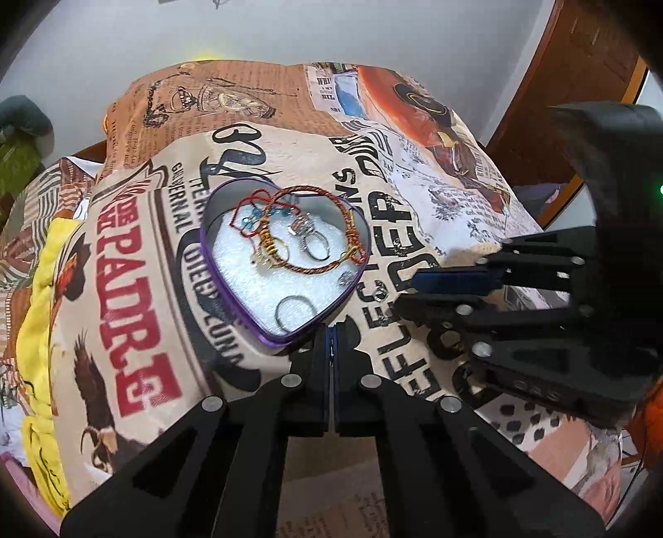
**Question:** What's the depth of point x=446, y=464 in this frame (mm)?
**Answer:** Approximately 47 mm.

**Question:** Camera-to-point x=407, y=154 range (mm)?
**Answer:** Point x=407, y=154 sits about 330 mm away.

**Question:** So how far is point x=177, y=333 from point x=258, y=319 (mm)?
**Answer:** ~50 mm

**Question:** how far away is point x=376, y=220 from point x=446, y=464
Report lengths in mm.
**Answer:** About 183 mm apart.

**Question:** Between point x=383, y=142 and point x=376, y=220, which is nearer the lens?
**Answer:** Looks like point x=376, y=220.

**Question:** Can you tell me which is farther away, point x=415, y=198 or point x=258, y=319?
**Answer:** Farther: point x=415, y=198

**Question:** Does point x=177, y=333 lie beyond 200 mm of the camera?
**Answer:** No

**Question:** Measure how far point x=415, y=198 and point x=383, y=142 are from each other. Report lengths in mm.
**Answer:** roughly 98 mm

